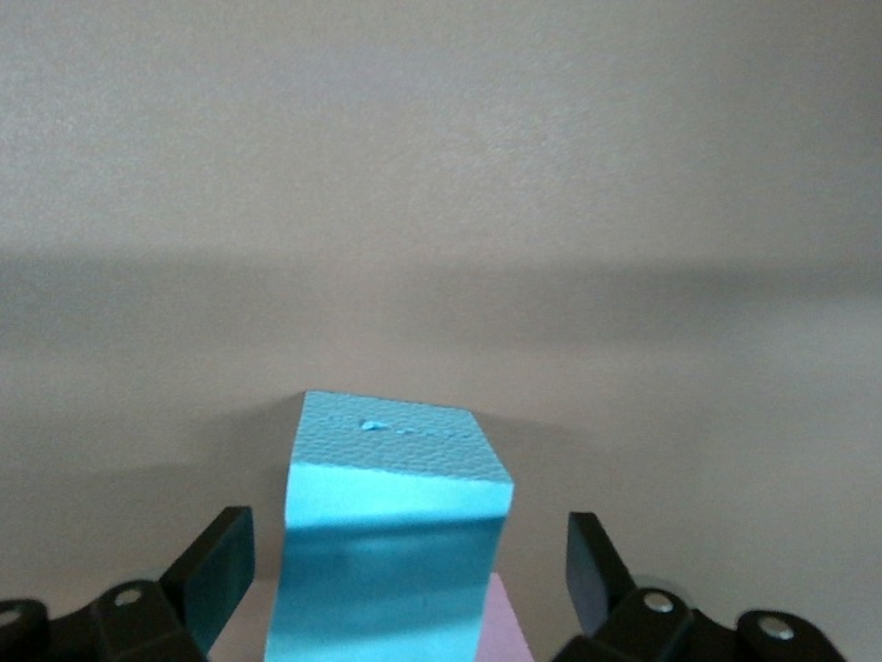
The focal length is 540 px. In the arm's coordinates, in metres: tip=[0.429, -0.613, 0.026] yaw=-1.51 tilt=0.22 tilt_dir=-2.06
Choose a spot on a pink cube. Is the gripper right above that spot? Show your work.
Pink cube: at (505, 629)
Spot straight below the gripper: (411, 539)
Offset right in the picture ≈ 0.031 m
Offset up in the picture ≈ -0.043 m
Picture right, in the arm's axes = (cos(yaw), sin(yaw)) = (cos(-1.51), sin(-1.51)) = (0.061, -0.998)
Picture up, in the arm's axes = (-sin(yaw), cos(yaw)) = (0.998, 0.061)
Move = offset right * picture right + offset up * picture up = 0.031 * (0.061, -0.998) + (-0.043) * (0.998, 0.061) = (-0.041, -0.034) m
Goal = tip + move = (0.429, -0.613) + (-0.041, -0.034) = (0.388, -0.647) m
Length of the move = sqrt((-0.041)^2 + (-0.034)^2) = 0.053 m
Lined up (within 0.02 m)? 0.053 >= 0.02, so no
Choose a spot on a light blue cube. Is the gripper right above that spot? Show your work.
Light blue cube: at (393, 531)
Spot straight below the gripper: (411, 539)
Offset right in the picture ≈ -0.007 m
Offset up in the picture ≈ 0.017 m
Picture right, in the arm's axes = (cos(yaw), sin(yaw)) = (cos(-1.51), sin(-1.51)) = (0.061, -0.998)
Picture up, in the arm's axes = (-sin(yaw), cos(yaw)) = (0.998, 0.061)
Move = offset right * picture right + offset up * picture up = -0.007 * (0.061, -0.998) + 0.017 * (0.998, 0.061) = (0.017, 0.008) m
Goal = tip + move = (0.429, -0.613) + (0.017, 0.008) = (0.446, -0.605) m
Length of the move = sqrt(0.017^2 + 0.008^2) = 0.019 m
Lined up (within 0.02 m)? 0.019 < 0.02, so yes
